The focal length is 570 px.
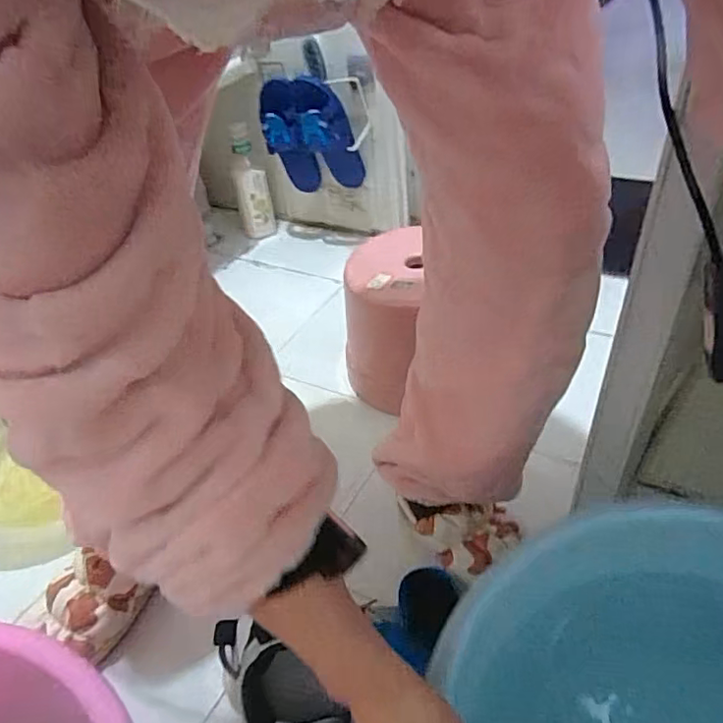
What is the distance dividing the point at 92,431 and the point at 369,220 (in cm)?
118.5

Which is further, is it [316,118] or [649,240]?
[316,118]

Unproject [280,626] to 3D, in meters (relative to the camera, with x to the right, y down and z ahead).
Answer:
(-0.044, 0.144, 0.297)

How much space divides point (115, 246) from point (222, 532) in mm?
125

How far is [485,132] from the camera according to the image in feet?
1.286

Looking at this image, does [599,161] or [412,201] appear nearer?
[599,161]

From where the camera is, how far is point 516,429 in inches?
19.93

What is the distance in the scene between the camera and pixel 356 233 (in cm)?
136.5

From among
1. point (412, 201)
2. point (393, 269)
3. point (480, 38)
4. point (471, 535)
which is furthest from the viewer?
point (412, 201)

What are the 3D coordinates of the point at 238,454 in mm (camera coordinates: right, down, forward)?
(-56, 43, 256)

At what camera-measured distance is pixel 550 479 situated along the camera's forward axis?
2.528 feet

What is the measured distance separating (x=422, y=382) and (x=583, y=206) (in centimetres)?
21.5

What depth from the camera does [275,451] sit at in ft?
0.865

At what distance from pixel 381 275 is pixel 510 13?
466mm

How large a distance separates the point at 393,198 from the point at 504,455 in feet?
2.875

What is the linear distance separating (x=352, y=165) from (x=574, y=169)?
90.5 centimetres

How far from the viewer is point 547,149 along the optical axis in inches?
15.02

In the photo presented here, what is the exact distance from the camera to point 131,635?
2.195ft

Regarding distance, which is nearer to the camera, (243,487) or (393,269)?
(243,487)

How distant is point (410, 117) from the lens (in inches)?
17.33

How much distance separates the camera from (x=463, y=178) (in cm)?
40.7

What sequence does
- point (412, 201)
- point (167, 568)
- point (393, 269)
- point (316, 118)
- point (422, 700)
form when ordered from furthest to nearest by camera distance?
point (412, 201) → point (316, 118) → point (393, 269) → point (422, 700) → point (167, 568)

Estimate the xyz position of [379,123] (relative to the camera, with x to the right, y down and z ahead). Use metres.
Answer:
(0.036, -0.460, 1.166)
